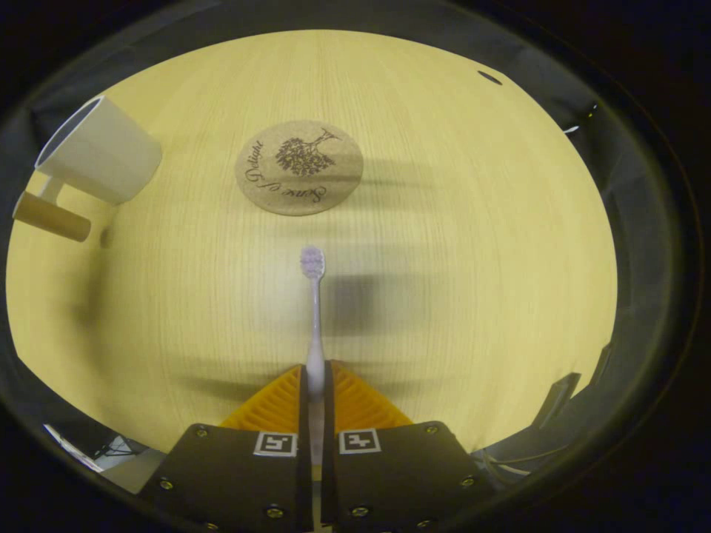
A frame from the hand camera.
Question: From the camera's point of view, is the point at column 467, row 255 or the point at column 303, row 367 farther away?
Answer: the point at column 467, row 255

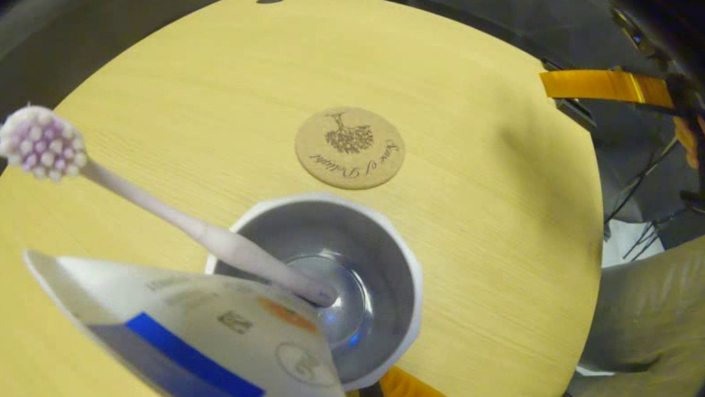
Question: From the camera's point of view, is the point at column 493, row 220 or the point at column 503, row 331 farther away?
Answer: the point at column 493, row 220

